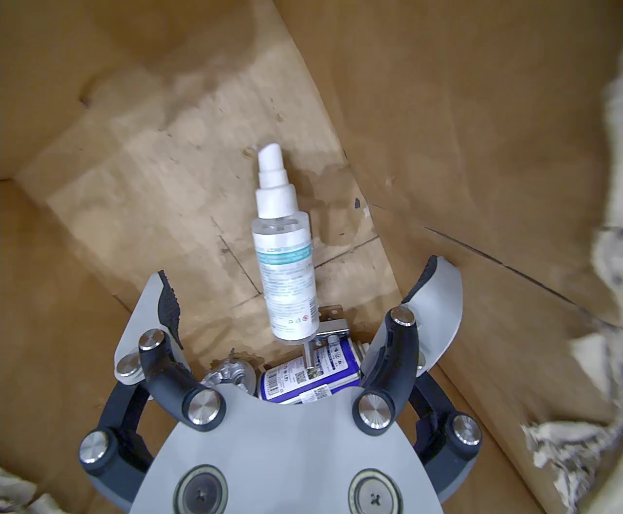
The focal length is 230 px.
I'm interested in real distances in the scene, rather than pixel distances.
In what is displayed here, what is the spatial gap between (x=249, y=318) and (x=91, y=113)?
0.623 ft

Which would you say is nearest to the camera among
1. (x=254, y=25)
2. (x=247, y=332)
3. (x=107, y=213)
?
(x=254, y=25)

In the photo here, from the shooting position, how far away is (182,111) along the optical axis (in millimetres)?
150

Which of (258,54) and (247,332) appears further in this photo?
(247,332)

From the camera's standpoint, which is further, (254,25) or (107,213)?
(107,213)

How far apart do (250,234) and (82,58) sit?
0.138m

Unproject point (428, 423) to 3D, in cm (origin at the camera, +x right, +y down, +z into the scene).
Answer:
(4.3, 5.8, 7.5)

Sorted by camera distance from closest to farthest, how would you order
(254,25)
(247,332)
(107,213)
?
(254,25) → (107,213) → (247,332)

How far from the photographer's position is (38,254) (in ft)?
0.538

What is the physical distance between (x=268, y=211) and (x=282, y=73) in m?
0.089

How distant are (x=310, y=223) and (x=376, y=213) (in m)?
0.050

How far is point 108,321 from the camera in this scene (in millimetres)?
184

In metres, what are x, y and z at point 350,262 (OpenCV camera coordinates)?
(0.042, 0.010, 0.198)

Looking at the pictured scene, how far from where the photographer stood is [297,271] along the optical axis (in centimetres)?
15.4

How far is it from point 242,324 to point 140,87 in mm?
194

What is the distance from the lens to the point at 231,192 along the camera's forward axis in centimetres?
17.1

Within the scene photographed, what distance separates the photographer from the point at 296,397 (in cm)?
18.6

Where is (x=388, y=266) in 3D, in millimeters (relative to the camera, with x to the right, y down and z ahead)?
(76, 14, 202)

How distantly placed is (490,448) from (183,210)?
260 millimetres

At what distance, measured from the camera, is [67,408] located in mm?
132

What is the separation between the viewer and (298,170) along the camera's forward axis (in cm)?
16.7

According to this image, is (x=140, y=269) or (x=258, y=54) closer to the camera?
(x=258, y=54)

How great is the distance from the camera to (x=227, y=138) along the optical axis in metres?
0.158
